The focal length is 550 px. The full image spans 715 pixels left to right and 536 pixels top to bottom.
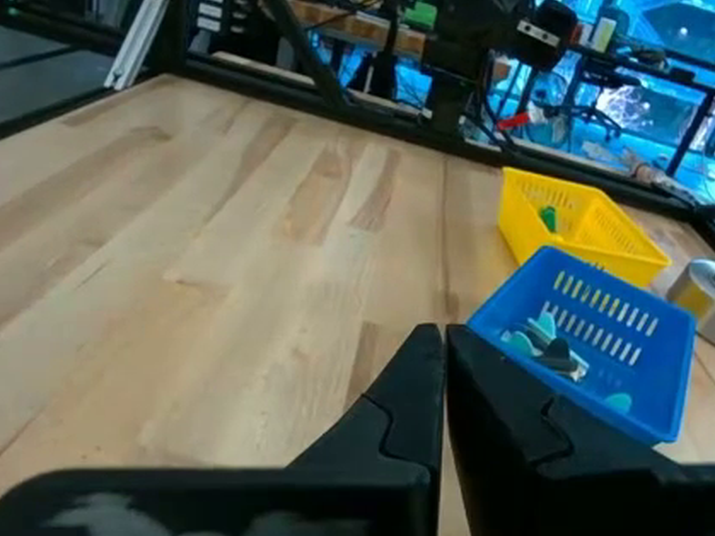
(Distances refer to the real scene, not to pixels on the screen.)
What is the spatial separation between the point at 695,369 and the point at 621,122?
4.61m

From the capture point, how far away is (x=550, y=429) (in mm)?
64

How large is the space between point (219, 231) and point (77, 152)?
155 millimetres

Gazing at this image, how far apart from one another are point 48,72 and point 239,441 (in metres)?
3.37

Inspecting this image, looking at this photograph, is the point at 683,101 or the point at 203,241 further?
the point at 683,101

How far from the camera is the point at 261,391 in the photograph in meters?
0.30

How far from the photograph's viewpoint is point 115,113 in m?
0.57

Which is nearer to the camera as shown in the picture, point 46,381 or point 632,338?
point 46,381

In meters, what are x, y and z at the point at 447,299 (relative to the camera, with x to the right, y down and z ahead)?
(0.069, 0.024, 0.417)

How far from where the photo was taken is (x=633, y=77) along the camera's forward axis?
13.767ft

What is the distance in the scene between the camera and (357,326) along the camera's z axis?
363mm

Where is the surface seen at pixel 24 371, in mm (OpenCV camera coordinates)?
(-157, 49, 275)

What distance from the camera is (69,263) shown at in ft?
1.15

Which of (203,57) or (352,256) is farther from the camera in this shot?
(203,57)

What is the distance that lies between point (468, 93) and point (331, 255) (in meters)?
0.38

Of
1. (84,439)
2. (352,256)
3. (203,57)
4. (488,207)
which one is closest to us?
(84,439)

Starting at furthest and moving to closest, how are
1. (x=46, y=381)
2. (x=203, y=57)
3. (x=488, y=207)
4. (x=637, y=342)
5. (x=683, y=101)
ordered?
(x=683, y=101) → (x=203, y=57) → (x=488, y=207) → (x=637, y=342) → (x=46, y=381)

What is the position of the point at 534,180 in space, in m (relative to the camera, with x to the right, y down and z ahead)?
(0.179, -0.088, 0.545)

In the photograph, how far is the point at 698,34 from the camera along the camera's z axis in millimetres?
4020

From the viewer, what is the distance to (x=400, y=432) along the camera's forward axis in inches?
2.55

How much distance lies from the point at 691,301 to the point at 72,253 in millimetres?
489

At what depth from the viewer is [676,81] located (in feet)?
13.47

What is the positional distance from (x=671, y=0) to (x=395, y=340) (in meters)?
4.79
